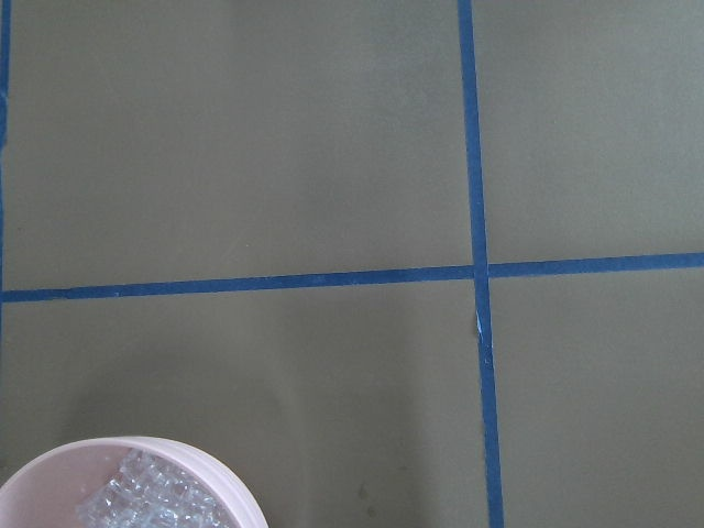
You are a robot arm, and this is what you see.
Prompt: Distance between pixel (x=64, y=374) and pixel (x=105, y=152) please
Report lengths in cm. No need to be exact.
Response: roughly 19 centimetres

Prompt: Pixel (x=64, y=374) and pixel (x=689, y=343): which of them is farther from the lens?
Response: pixel (x=64, y=374)

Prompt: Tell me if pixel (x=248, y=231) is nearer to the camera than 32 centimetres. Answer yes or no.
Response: no

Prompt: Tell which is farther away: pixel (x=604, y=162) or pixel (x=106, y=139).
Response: pixel (x=106, y=139)

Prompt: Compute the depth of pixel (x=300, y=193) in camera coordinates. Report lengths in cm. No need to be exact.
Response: roughly 40 centimetres

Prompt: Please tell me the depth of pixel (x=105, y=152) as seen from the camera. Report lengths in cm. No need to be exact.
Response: roughly 43 centimetres

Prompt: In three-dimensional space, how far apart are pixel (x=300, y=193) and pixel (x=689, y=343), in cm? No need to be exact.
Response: roughly 30 centimetres

